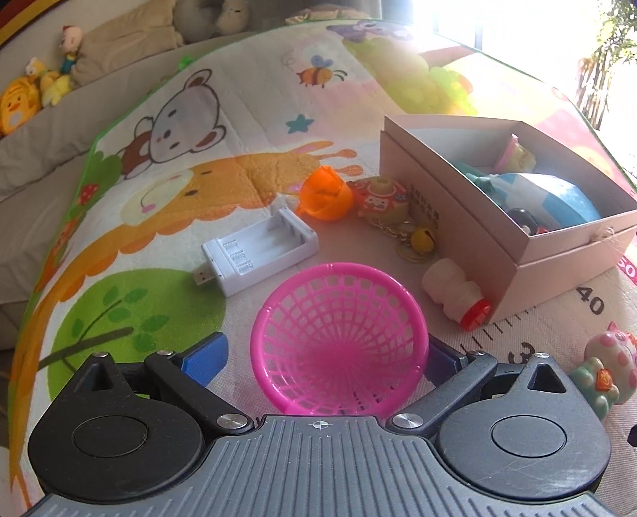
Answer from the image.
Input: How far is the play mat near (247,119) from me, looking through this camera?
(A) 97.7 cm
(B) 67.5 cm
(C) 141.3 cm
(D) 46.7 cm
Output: D
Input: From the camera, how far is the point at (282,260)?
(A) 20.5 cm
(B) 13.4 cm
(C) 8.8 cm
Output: A
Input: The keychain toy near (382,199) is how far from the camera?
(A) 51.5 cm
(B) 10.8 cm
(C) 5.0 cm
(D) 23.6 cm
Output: D
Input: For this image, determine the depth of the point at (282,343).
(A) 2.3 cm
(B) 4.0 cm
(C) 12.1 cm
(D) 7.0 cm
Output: C
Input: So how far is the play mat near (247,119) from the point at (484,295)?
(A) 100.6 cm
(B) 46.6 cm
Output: B
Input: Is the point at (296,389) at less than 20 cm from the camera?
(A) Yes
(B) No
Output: A
